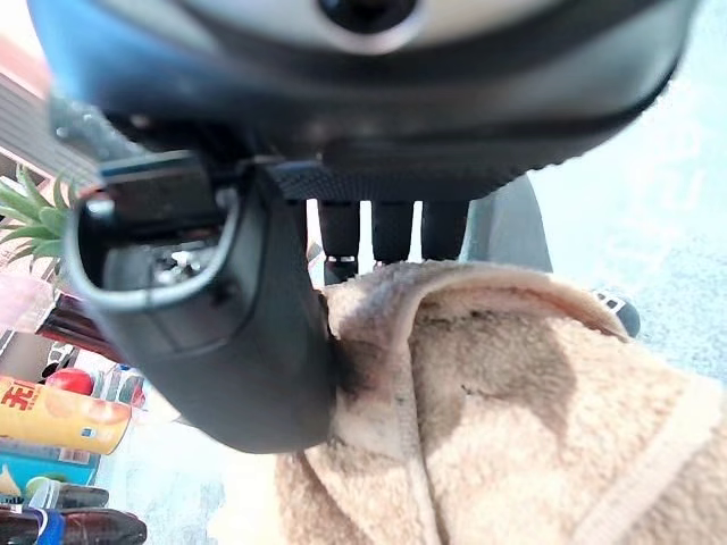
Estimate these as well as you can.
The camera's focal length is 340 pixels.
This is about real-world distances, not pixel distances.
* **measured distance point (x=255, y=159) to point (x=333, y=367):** 5.2cm
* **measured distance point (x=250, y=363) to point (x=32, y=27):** 5.5cm
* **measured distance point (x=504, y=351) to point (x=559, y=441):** 2.0cm
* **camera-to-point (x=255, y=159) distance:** 5.7cm
